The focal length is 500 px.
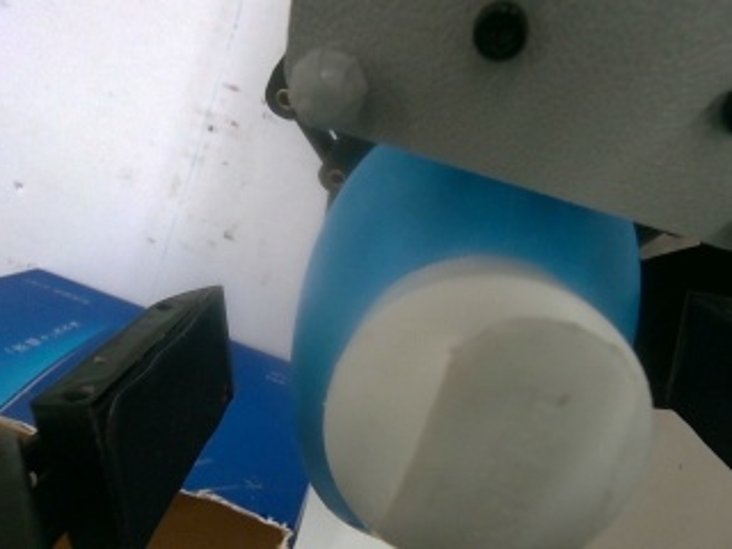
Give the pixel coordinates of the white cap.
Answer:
(486, 412)

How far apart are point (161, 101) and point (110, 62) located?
0.137 ft

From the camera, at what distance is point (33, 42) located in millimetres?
351

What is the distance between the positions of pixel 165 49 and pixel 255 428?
0.26 metres

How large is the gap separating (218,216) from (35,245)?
0.467 feet

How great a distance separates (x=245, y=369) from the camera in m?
0.35

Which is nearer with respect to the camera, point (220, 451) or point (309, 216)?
point (220, 451)

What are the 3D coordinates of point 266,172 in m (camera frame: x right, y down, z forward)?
(-0.070, -0.072, 0.356)

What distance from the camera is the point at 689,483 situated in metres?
0.39

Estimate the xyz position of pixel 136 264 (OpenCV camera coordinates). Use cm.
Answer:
(-17.1, -0.8, 37.9)

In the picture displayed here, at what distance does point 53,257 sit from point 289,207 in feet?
0.60

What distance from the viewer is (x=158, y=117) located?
355 millimetres

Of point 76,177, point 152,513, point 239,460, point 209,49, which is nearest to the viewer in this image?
point 152,513

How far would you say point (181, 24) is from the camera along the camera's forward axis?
340 millimetres

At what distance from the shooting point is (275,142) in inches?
13.83

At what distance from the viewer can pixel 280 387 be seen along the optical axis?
34.2 centimetres

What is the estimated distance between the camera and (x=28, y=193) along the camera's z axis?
375 millimetres

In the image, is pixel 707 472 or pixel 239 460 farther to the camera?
pixel 707 472
